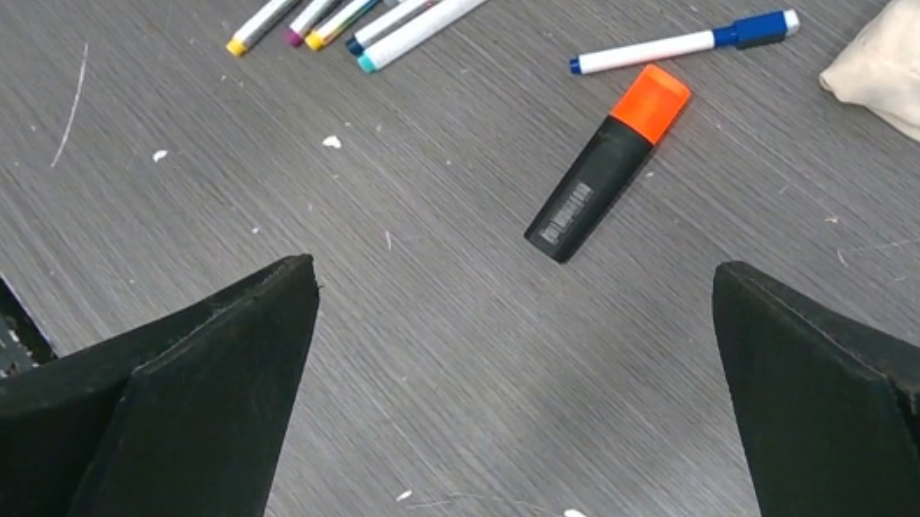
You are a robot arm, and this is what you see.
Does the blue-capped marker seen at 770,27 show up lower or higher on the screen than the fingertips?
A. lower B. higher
B.

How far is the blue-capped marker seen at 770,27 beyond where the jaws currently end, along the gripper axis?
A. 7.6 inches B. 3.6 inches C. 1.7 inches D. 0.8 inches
A.

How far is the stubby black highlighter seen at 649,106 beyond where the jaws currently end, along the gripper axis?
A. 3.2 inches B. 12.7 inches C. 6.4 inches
C.

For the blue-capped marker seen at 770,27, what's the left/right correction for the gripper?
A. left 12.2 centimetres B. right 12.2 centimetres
B.

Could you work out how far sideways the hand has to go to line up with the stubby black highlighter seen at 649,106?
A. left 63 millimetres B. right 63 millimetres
B.

